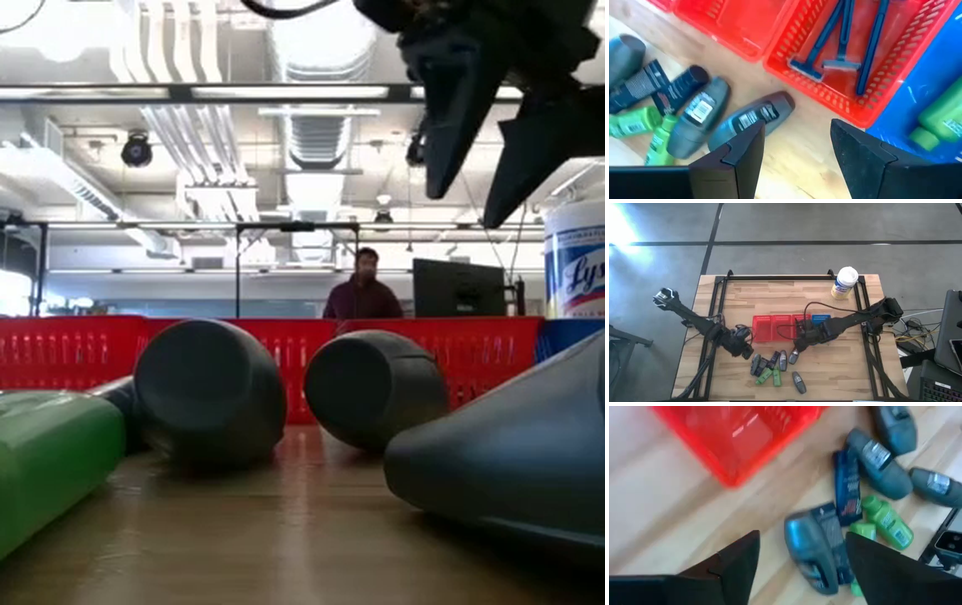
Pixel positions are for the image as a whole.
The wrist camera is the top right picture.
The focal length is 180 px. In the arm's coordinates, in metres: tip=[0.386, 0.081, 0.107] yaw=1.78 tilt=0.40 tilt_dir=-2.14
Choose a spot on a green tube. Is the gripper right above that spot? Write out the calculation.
Green tube: pixel (940, 117)
Going straight down, the gripper lands at: (820, 107)
Error right in the picture ≈ 0.113 m
Error up in the picture ≈ -0.002 m
Picture right, in the arm's axes = (cos(yaw), sin(yaw)) = (cos(1.78), sin(1.78)) = (-0.208, 0.978)
Picture up, in the arm's axes = (-sin(yaw), cos(yaw)) = (-0.978, -0.208)
Move = error right × picture right + error up × picture up = 0.113 × (-0.208, 0.978) + (-0.002) × (-0.978, -0.208) = (-0.022, 0.111) m
New position = tip + move = (0.386, 0.081) + (-0.022, 0.111) = (0.364, 0.192) m
Distance to move = √((-0.022)² + 0.111²) = 0.113 m
Lined up (within 0.02 m)? 0.113 ≥ 0.02, so no
